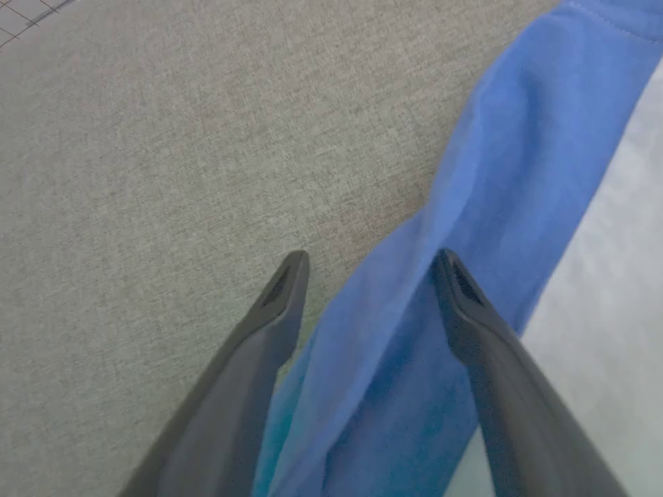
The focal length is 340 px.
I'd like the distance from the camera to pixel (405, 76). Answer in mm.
About 119 millimetres from the camera.
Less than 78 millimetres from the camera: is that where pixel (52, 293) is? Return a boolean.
False
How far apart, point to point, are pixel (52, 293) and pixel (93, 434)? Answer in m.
Roughly 0.07 metres.
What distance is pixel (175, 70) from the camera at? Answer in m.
The camera is 0.16 metres from pixel (175, 70).
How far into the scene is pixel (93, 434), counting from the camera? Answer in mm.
It's about 147 millimetres away.
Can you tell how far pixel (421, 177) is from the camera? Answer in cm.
11 centimetres.
